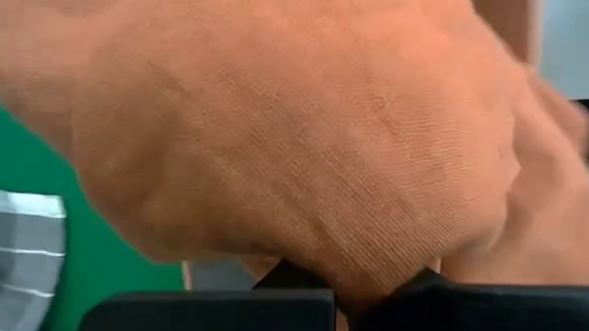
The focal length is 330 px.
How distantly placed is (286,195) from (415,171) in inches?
1.16

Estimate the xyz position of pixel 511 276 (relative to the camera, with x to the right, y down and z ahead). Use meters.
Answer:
(0.080, 0.041, 0.117)

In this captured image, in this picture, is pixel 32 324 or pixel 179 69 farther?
pixel 32 324

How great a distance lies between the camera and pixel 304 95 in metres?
0.07

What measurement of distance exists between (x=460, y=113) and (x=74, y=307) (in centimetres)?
31.3

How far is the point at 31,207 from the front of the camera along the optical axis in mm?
252

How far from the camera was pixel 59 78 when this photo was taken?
0.314 feet

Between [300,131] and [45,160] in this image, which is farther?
[45,160]

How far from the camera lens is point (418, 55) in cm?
8.1

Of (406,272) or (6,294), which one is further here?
(6,294)

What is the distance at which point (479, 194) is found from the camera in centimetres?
7.7

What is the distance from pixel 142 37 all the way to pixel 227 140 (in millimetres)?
34

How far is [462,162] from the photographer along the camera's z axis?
0.250 ft

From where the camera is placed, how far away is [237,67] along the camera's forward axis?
7.7cm

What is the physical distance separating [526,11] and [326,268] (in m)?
0.16

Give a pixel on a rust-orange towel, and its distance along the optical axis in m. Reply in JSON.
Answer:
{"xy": [310, 134], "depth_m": 0.073}

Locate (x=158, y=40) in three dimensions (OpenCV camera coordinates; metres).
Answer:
(-0.033, -0.030, 0.080)

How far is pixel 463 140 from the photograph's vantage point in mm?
78
